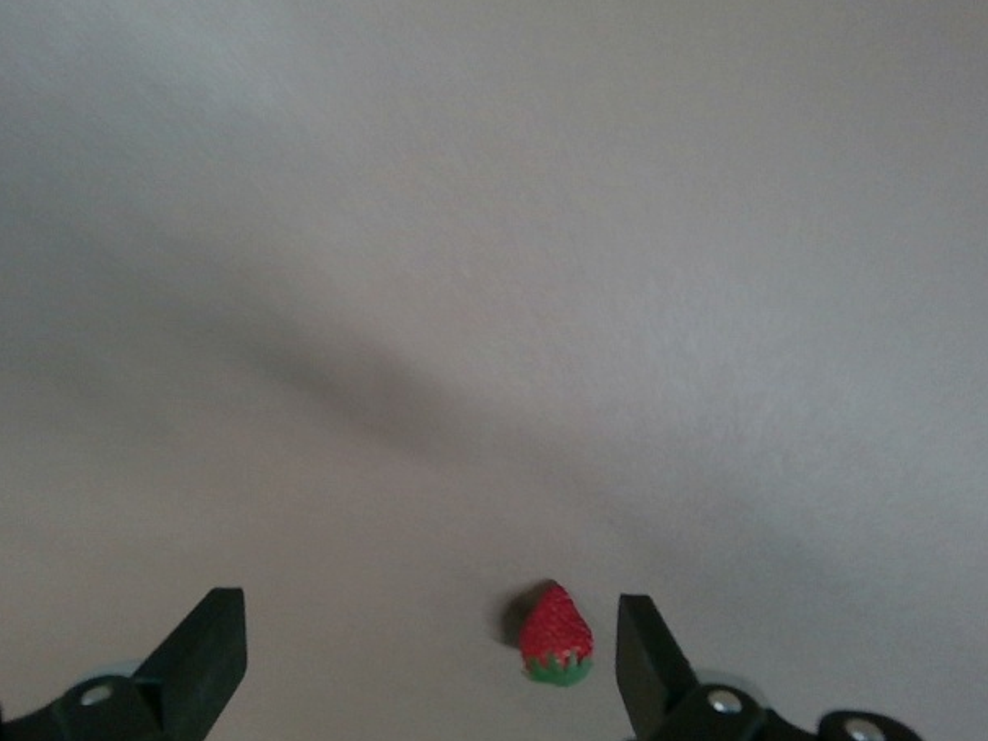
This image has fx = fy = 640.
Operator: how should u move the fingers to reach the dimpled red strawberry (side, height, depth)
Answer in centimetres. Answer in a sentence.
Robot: The displacement from the fingertips to the dimpled red strawberry in the end-effector frame is 4.5 cm right, 4.9 cm down and 9.1 cm forward.
